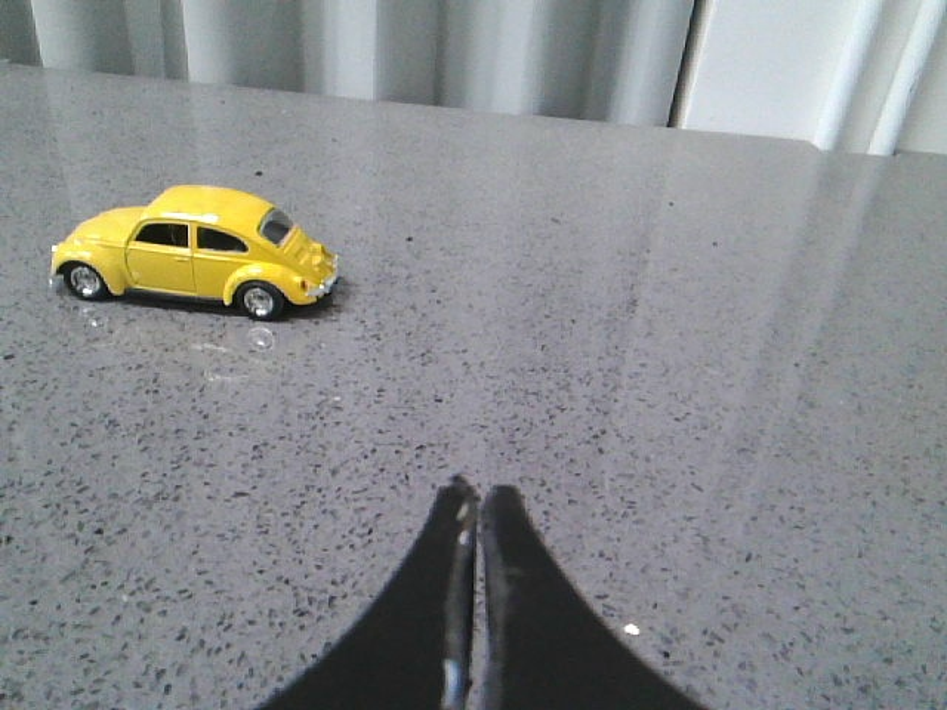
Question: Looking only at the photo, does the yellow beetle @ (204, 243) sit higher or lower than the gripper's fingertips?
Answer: Higher

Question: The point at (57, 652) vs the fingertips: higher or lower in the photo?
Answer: Lower

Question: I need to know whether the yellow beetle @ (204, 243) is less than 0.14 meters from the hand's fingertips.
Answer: No

